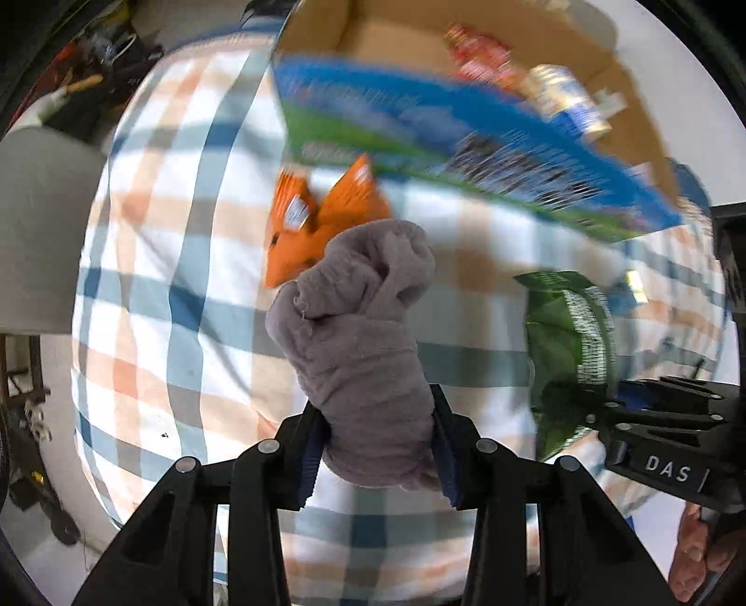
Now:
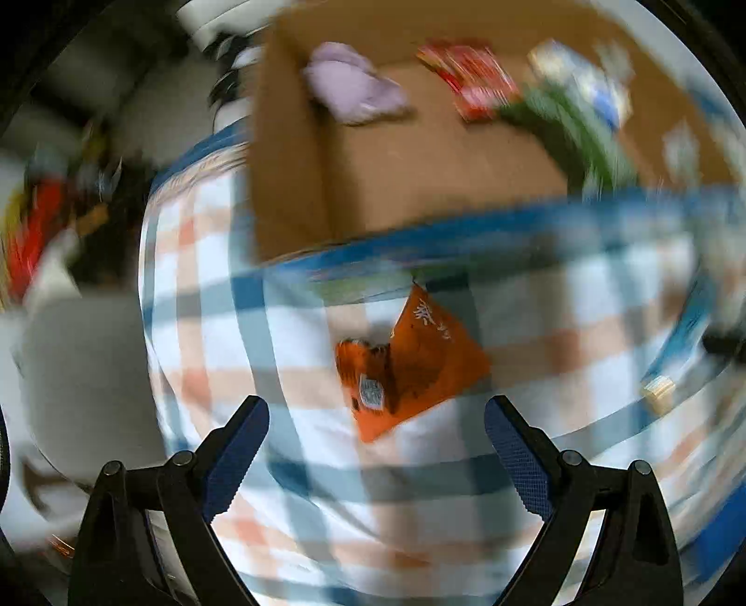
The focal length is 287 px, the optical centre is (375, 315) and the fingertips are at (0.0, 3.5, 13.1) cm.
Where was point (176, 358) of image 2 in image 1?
[128, 180]
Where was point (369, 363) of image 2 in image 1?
[304, 194]
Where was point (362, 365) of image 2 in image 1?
[298, 191]
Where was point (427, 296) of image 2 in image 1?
[371, 165]
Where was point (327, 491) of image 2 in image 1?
[215, 331]
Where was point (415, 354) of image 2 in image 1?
[344, 204]
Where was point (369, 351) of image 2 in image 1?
[306, 189]
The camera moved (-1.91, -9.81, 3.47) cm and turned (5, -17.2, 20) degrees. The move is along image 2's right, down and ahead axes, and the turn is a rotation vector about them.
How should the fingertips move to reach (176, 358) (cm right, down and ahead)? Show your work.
Same point in image 1: (128, 180)
Lens distortion: too large to triangulate
Estimated depth ≈ 20.3 cm
Right of the camera ≈ -17.2 cm
Down from the camera ≈ 3.7 cm
Offset = (right, down, depth) - fingertips = (-17.2, 3.7, 20.3) - (0.0, 3.5, 13.1) = (-17.2, 0.2, 7.2) cm
Is that point where the fingertips would close? no
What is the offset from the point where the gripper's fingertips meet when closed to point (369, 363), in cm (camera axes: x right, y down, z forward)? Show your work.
Same point in image 1: (304, 194)
Lens distortion: too large to triangulate
Estimated depth ≈ 14.3 cm
Right of the camera = (x - centre x) * depth / focal length = (369 - 375) * 14.3 / 287 = -0.3 cm
Down from the camera = (y - centre y) * depth / focal length = (363 - 315) * 14.3 / 287 = 2.4 cm
Offset = (right, down, depth) - fingertips = (-0.3, 2.4, 14.3) - (0.0, 3.5, 13.1) = (-0.3, -1.1, 1.2) cm
Is that point where the fingertips would close? maybe
